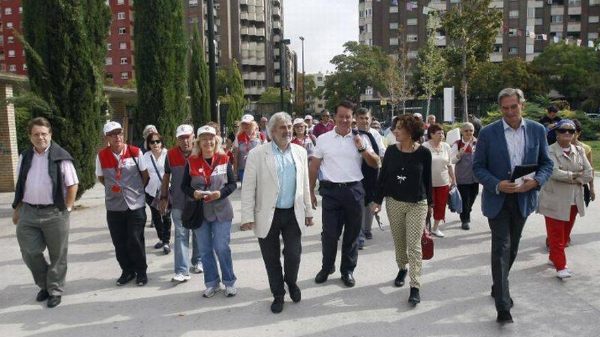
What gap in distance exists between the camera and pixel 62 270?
5.16 meters

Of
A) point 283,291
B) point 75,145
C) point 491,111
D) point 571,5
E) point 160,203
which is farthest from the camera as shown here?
point 571,5

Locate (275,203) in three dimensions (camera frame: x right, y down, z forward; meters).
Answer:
(-0.23, 0.34, 4.61)

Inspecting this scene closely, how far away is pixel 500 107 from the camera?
4.36m

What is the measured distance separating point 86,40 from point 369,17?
229 feet

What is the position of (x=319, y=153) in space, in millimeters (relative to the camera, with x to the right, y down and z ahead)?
(215, -166, 5402)

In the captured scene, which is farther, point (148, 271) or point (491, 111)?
point (491, 111)

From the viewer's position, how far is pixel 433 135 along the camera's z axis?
23.7 ft

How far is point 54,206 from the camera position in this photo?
196 inches

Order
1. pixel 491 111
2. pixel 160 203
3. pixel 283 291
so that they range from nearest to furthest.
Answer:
pixel 283 291, pixel 160 203, pixel 491 111

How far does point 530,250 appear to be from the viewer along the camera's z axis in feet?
21.4

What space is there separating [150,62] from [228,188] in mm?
8307

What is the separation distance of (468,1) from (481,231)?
20574mm

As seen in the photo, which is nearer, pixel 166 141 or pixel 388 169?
pixel 388 169

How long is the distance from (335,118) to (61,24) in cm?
704

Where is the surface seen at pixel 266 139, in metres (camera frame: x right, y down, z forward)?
(-0.86, -0.77, 12.76)

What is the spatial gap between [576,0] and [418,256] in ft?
256

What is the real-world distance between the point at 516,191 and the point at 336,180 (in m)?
1.82

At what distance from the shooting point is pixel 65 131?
9.93m

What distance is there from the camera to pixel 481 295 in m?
4.91

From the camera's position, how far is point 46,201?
4.91 m

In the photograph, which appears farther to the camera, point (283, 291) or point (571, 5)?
point (571, 5)

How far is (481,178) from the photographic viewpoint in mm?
4336
